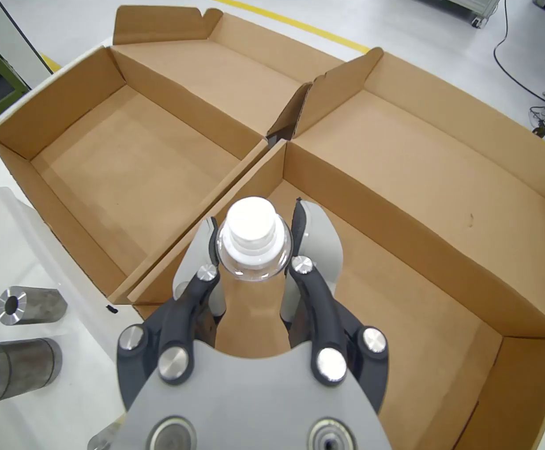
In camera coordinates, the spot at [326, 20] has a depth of 1457 mm.
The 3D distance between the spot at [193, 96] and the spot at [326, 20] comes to 1898 mm.
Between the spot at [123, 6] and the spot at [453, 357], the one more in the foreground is the spot at [453, 357].
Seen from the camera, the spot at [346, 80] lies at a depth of 245 mm.
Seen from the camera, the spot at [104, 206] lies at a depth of 258 mm.
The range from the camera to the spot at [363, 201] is 218 mm.
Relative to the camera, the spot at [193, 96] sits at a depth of 240 mm.
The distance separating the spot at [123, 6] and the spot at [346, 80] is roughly 339 mm.
